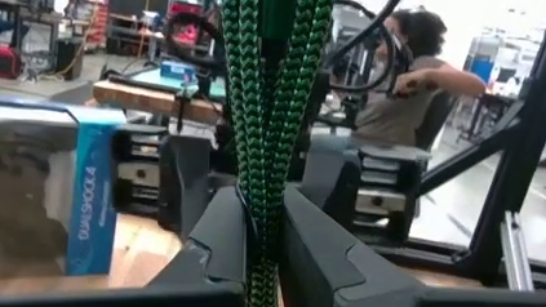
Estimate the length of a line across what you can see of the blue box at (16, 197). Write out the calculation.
True size ≈ 16.2 cm
Edge pixels: (16, 262), (18, 100)
Size in the image = √((18 − 16)² + (262 − 100)²) = 162 px
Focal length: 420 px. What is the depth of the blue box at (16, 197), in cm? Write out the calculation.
Distance = focal length × true size ÷ size in the image = 420 × 16.2 ÷ 162 = 42.0 cm
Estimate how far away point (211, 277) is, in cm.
6.3
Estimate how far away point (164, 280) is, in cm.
6.3
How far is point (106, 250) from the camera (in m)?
0.432
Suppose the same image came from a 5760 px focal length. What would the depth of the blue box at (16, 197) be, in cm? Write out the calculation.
Distance = focal length × true size ÷ size in the image = 5760 × 16.2 ÷ 162 = 576.0 cm
